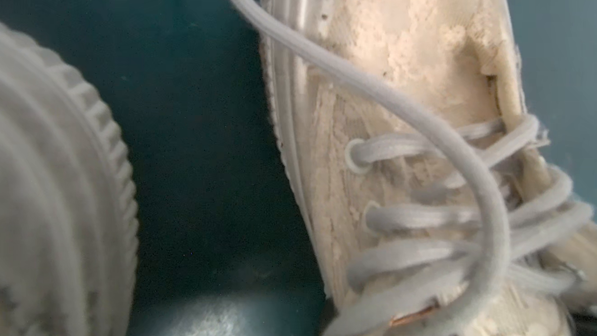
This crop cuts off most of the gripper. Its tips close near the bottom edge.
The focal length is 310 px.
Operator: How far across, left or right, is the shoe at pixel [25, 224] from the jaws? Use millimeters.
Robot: Looks like 59 millimeters to the left.
